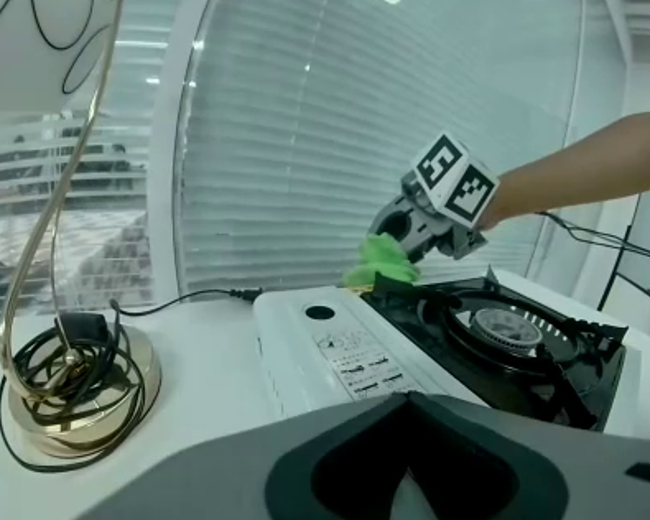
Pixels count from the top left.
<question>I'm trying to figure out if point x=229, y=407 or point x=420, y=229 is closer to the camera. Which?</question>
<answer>point x=229, y=407</answer>
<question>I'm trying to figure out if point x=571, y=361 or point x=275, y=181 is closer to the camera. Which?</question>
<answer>point x=571, y=361</answer>
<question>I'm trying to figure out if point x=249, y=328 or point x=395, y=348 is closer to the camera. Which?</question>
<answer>point x=395, y=348</answer>
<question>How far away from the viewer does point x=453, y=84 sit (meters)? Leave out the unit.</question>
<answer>0.404</answer>
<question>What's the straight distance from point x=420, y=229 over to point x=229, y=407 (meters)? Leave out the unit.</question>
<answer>0.271</answer>
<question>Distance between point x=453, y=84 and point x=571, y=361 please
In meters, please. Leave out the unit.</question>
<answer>0.535</answer>
